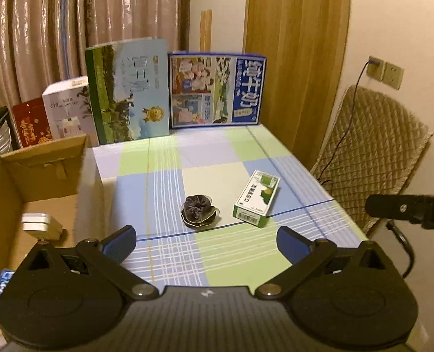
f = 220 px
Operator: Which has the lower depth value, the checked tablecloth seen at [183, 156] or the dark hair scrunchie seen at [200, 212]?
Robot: dark hair scrunchie
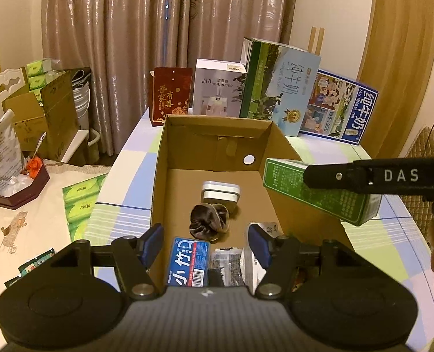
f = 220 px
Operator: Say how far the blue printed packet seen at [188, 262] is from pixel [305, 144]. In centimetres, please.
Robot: 52.9
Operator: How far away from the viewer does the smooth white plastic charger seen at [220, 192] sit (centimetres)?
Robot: 34.5
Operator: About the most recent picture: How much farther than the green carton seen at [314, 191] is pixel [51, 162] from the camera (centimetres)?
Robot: 64.7
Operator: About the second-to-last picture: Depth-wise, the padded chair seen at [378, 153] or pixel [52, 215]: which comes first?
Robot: pixel [52, 215]
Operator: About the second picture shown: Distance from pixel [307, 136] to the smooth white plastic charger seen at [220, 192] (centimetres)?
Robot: 47.1
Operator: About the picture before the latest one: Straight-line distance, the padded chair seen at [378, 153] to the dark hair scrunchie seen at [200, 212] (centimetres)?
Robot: 70.9
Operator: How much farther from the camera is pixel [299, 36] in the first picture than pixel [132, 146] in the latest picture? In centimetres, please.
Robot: 12.0
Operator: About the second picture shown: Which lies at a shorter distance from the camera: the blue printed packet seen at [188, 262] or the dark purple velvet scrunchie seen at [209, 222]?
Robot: blue printed packet
